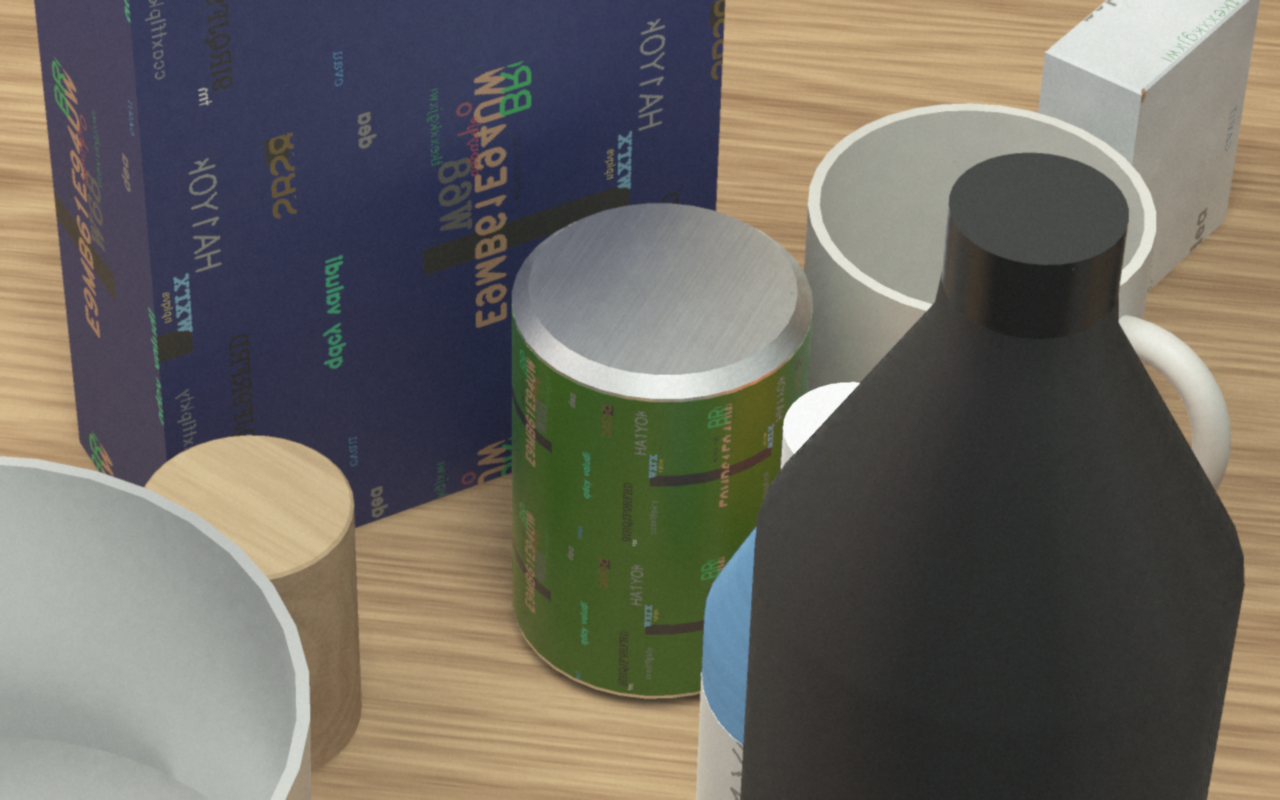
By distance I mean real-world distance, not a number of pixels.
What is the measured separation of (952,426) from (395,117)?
327 millimetres

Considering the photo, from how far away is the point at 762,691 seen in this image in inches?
26.96

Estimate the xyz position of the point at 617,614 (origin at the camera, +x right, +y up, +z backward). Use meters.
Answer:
(-0.006, -0.054, -0.950)

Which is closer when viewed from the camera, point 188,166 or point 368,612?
point 188,166

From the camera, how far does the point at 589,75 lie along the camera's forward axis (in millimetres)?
960

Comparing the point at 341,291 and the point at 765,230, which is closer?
the point at 341,291

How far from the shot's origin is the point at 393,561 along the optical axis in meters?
1.010

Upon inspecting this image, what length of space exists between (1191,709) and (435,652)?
354mm

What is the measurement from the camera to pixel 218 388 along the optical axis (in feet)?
3.154

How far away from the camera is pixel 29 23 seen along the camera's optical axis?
118.9cm

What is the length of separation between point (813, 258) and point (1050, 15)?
252 mm

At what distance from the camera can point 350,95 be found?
924mm

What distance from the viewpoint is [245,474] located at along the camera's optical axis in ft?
3.044

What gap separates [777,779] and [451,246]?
0.312m

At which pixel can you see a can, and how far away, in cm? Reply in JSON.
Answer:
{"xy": [645, 432], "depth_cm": 90.8}

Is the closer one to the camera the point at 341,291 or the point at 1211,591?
the point at 1211,591

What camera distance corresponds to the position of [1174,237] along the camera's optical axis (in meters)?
1.098

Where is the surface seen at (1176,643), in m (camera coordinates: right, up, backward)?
(0.093, -0.042, -0.654)
